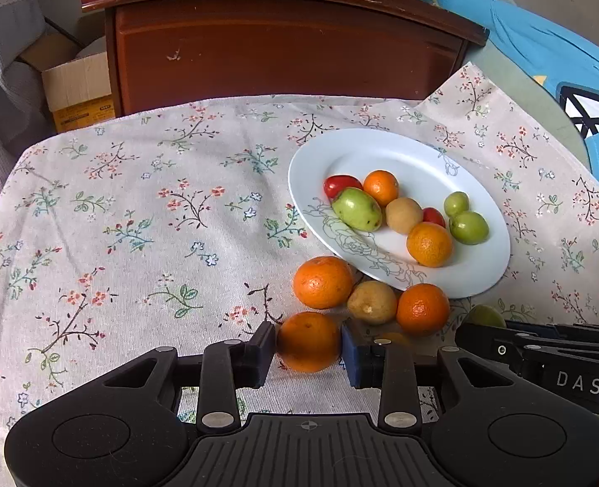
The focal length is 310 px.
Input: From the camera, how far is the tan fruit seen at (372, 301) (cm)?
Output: It's about 16.9 cm away.
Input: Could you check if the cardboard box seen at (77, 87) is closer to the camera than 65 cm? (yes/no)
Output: yes
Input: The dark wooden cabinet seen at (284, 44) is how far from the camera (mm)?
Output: It's 293 mm away.
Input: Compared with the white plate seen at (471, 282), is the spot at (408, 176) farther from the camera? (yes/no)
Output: yes
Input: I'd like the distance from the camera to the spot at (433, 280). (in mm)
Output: It's roughly 197 mm from the lens.
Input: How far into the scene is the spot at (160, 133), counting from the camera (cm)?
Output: 28.4 cm, roughly.
